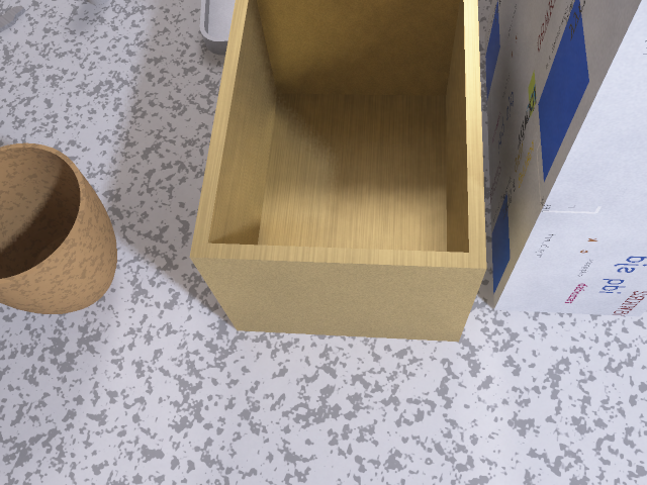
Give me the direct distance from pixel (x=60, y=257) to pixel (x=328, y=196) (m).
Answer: 0.119
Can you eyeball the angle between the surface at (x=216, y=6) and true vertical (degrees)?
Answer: 90
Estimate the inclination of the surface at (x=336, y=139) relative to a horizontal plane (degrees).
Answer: 0
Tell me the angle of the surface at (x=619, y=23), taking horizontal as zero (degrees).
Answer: 90
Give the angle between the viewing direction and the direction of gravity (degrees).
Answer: 26
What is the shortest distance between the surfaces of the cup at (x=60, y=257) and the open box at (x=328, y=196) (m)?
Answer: 0.049
